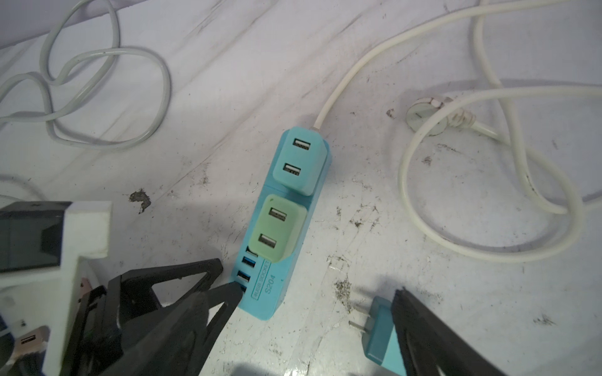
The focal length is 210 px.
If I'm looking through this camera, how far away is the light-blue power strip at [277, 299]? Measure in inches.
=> I'd say 7.1 in.
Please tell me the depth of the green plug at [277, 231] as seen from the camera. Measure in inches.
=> Somewhere near 5.7 in.
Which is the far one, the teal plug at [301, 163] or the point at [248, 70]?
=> The point at [248, 70] is deeper.
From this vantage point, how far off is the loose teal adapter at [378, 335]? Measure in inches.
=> 6.5 in, roughly.
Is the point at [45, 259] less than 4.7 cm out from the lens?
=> No
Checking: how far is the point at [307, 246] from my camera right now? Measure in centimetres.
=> 21.3 cm or so.
